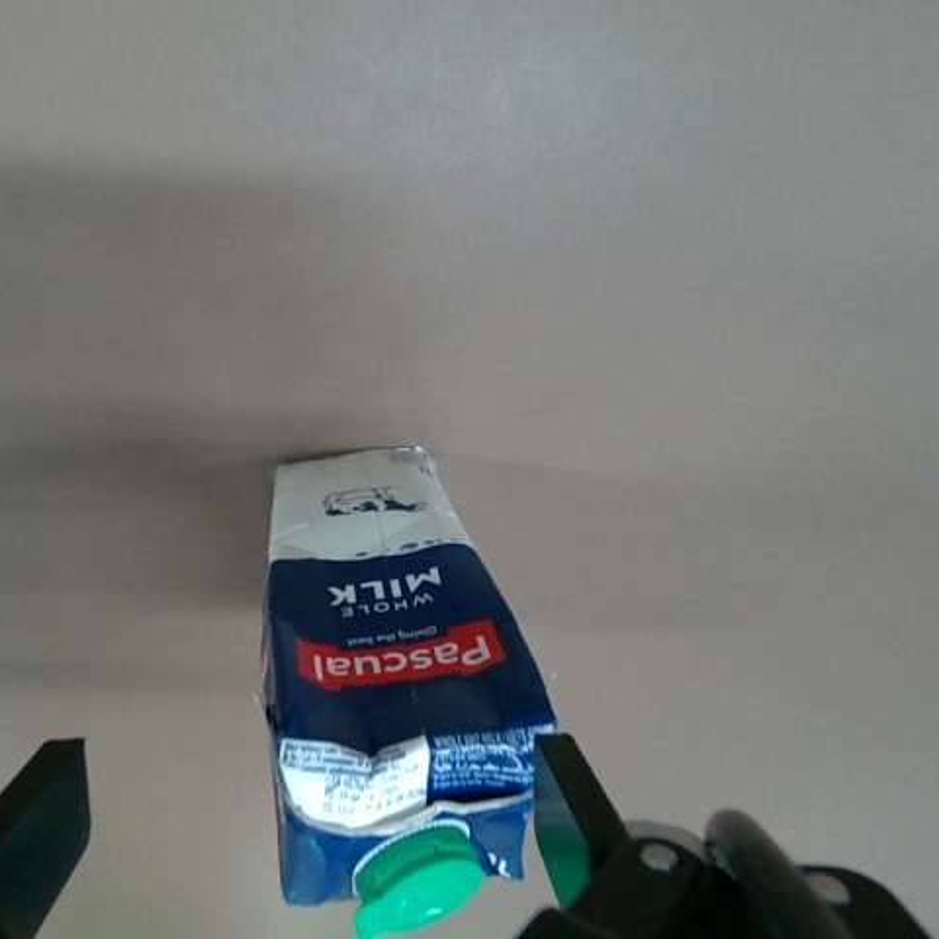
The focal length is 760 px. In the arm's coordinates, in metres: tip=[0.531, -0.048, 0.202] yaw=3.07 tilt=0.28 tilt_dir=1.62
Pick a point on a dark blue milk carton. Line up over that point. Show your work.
Dark blue milk carton: at (405, 695)
Where the gripper would land: (316, 432)
Offset right in the picture: about 0.023 m
Offset up in the picture: about -0.005 m
Picture right, in the arm's axes = (cos(yaw), sin(yaw)) = (cos(3.07), sin(3.07)) = (-0.997, 0.072)
Picture up, in the arm's axes = (-sin(yaw), cos(yaw)) = (-0.072, -0.997)
Move = offset right * picture right + offset up * picture up = 0.023 * (-0.997, 0.072) + (-0.005) * (-0.072, -0.997) = (-0.023, 0.007) m
Target = tip + move = (0.531, -0.048) + (-0.023, 0.007) = (0.508, -0.041) m
Length of the move = sqrt((-0.023)^2 + 0.007^2) = 0.024 m
Lined up before the move (within 0.02 m)? 0.024 >= 0.02, so no
